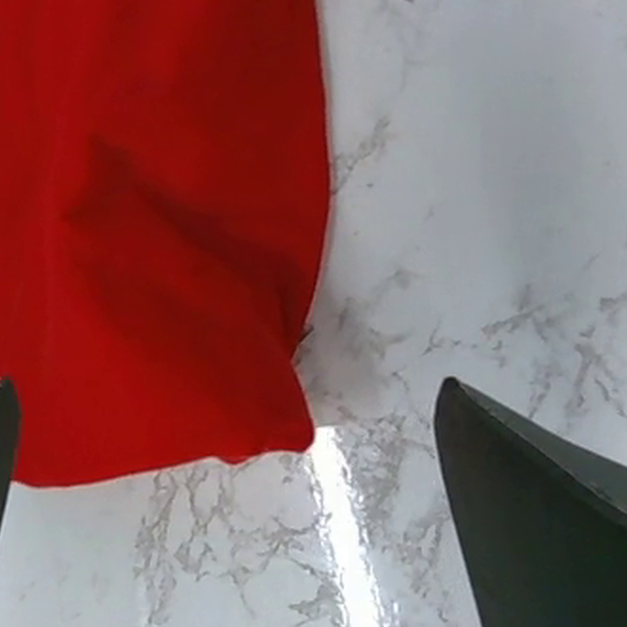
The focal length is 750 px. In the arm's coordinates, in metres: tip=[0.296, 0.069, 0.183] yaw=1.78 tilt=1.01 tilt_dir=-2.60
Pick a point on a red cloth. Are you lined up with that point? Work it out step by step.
Red cloth: at (137, 105)
Where the gripper would land if it went straight down: (421, 370)
Offset right in the image ~ -0.094 m
Offset up in the image ~ 0.106 m
Image right, in the arm's axes = (cos(yaw), sin(yaw)) = (cos(1.78), sin(1.78)) = (-0.208, 0.978)
Image up, in the arm's axes = (-sin(yaw), cos(yaw)) = (-0.978, -0.208)
Move = offset right * image right + offset up * image up = -0.094 * (-0.208, 0.978) + 0.106 * (-0.978, -0.208) = (-0.084, -0.114) m
New position = tip + move = (0.296, 0.069) + (-0.084, -0.114) = (0.212, -0.045) m
Distance to move = sqrt((-0.084)**2 + (-0.114)**2) = 0.142 m
Lined up (within 0.02 m)? 0.142 >= 0.02, so no
